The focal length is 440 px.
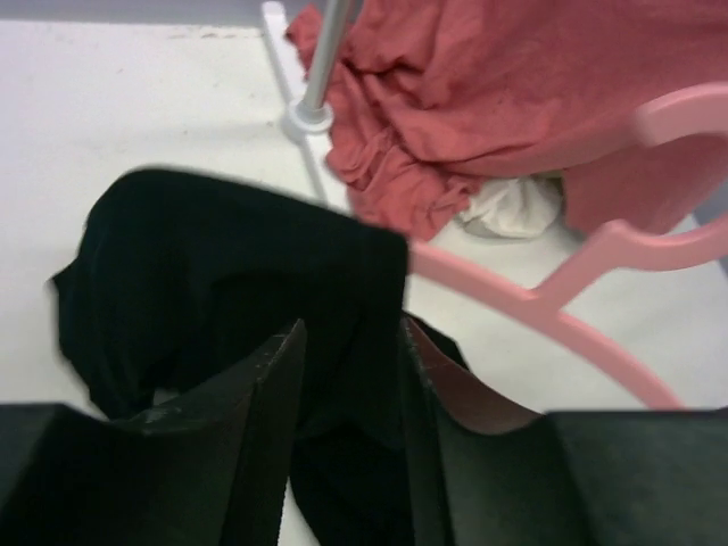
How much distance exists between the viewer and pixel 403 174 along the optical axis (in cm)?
54.6

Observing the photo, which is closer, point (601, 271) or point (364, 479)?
point (601, 271)

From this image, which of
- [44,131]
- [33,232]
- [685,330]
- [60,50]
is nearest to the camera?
[33,232]

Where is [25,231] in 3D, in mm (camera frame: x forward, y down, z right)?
(420, -43, -332)

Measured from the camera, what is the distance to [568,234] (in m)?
0.613

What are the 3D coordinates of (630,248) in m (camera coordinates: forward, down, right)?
(0.189, -0.012, 0.111)

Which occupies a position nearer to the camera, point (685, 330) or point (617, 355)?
point (617, 355)

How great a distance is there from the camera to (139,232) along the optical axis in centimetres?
21.6

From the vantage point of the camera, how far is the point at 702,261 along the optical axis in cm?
18.6

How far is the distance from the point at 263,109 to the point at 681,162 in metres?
0.473

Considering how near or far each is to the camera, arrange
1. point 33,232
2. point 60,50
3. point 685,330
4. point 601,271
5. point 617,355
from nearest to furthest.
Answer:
point 601,271
point 617,355
point 33,232
point 60,50
point 685,330

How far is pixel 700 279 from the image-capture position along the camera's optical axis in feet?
2.142

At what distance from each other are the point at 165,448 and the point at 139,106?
556 millimetres

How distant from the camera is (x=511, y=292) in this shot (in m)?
0.211

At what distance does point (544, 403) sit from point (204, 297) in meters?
0.422

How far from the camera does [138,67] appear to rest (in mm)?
522

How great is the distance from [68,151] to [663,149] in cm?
62.3

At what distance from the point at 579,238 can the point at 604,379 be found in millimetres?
195

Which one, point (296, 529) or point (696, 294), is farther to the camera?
point (696, 294)

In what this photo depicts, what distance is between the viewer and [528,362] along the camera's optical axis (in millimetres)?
521

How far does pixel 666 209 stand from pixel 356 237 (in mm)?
443

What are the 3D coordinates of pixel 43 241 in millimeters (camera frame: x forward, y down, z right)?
(422, -34, -315)

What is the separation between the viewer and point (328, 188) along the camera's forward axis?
1.670ft
